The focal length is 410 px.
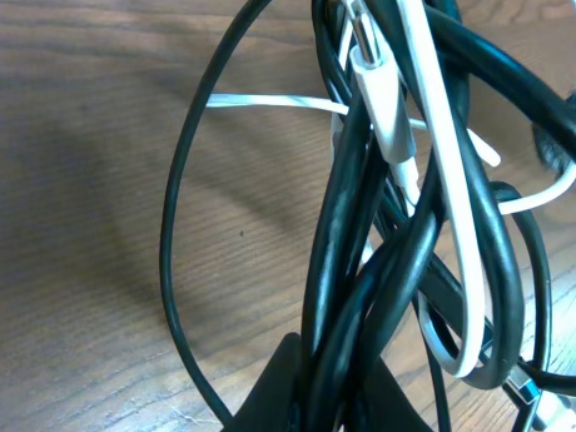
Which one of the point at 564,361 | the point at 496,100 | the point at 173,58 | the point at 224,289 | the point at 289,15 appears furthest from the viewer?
the point at 496,100

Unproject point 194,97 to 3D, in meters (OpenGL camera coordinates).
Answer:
(-0.050, 0.065, -0.227)

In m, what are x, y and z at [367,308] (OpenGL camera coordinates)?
(0.016, -0.018, -0.078)

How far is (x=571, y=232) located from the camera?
0.379 meters

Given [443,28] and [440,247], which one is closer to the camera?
[443,28]

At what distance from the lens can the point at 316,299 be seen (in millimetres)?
80

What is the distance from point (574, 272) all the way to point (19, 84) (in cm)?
45.0

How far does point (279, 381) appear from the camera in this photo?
7.1cm

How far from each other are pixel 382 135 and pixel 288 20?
257 mm

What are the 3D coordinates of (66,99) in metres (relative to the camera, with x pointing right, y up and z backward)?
(-0.113, 0.060, -0.220)

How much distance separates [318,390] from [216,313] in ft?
0.500

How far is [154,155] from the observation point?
23.1 centimetres

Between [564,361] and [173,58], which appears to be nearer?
[173,58]

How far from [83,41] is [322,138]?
150 millimetres

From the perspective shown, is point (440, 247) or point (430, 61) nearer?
point (430, 61)

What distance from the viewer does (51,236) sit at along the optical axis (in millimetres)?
201

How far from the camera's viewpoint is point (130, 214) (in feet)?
0.713

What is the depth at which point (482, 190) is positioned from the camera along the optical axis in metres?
0.068

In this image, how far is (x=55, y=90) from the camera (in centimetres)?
21.9

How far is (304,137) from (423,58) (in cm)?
21.3

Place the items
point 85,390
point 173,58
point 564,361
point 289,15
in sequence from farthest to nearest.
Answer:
point 564,361 > point 289,15 > point 173,58 > point 85,390

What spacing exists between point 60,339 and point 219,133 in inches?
5.31

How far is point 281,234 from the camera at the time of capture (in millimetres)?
249
